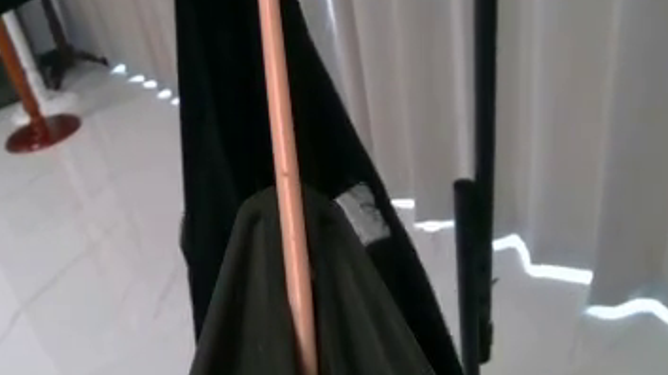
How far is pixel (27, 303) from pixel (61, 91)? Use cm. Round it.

177

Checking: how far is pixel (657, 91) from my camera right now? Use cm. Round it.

123

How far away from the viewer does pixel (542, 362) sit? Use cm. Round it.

140

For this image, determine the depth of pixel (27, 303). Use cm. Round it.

178

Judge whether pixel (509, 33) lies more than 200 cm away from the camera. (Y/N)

N

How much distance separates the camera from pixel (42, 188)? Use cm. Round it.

237

